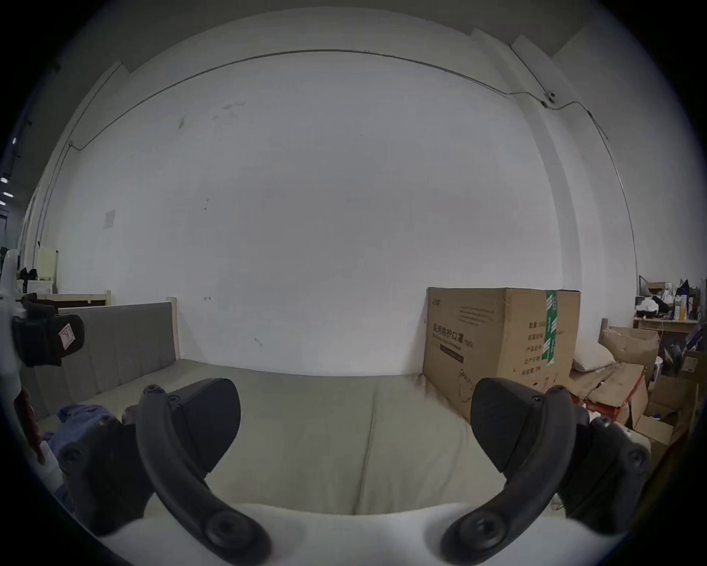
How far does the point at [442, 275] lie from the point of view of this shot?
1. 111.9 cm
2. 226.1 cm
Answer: 1
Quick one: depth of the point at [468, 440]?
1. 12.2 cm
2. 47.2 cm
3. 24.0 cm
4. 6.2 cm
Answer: 2
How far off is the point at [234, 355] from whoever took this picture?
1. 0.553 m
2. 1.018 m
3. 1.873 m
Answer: 2
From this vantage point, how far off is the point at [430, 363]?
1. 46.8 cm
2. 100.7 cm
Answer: 2
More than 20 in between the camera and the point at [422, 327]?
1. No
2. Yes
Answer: 2
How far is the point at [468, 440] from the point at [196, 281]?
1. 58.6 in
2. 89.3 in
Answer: 1
